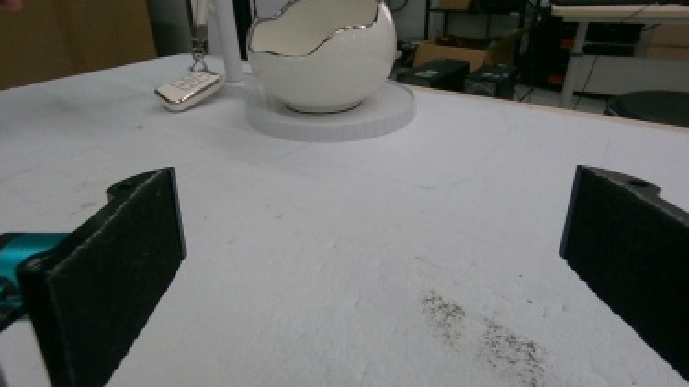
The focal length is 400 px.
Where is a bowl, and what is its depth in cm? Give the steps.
Position in the image: (322, 46)
Endpoints: (259, 78), (393, 26)
Size in pixels = √((393 - 259)² + (78 - 26)²) = 144 px
Real size ≈ 12.0 cm
Distance = focal length · real size / size in pixels = 400 · 12.0 / 144 = 33.3 cm
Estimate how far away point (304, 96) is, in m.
0.335
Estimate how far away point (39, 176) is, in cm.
29.7
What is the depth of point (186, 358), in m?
0.152
